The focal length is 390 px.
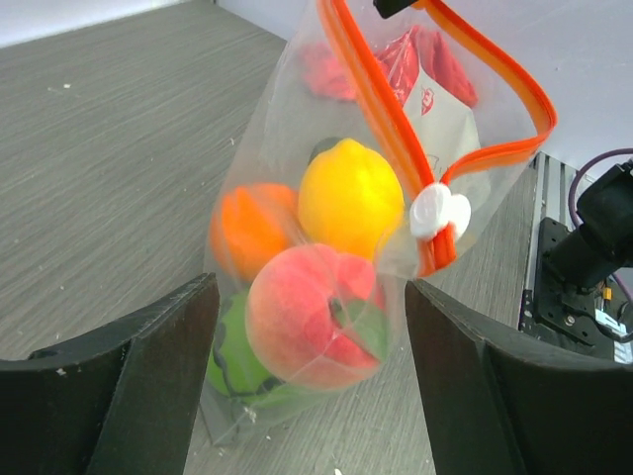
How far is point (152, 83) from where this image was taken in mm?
521

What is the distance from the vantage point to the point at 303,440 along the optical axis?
28.3cm

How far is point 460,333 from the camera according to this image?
9.3cm

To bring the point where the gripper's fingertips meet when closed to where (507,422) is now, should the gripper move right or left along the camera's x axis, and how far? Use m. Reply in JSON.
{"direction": "right", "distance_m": 0.037}

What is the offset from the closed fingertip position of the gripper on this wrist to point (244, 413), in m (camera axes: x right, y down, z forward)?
(-0.051, 0.111, 0.134)

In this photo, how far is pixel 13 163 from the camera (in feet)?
1.226

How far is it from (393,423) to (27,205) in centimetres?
37.2

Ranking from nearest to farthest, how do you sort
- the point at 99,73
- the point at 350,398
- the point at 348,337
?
the point at 348,337, the point at 350,398, the point at 99,73

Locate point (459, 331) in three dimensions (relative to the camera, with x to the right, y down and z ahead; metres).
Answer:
(0.035, 0.022, 0.094)

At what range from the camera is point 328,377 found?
7.79 inches

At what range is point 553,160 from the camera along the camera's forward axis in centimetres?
70.5

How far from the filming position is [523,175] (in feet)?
2.086

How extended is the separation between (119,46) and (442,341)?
0.638 meters

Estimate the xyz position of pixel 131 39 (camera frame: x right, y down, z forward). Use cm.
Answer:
(-28.2, -30.3, 58.1)

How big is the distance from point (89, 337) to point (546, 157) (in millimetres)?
797

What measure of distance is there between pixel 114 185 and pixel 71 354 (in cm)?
36.5

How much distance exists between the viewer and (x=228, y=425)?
0.909 feet

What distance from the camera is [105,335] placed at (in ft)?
0.281

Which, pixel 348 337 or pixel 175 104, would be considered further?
pixel 175 104

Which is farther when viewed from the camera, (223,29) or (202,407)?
(223,29)

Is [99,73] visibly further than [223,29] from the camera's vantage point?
No

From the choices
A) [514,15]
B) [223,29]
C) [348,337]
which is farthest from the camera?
[223,29]

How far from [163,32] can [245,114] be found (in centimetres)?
23.8

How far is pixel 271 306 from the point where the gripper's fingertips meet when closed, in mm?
56

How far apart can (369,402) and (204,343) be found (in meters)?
0.226

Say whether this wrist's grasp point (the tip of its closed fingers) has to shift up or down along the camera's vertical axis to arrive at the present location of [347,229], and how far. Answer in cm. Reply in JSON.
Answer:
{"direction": "up", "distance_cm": 2.3}

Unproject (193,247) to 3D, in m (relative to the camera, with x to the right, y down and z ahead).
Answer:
(-0.117, 0.008, 0.368)
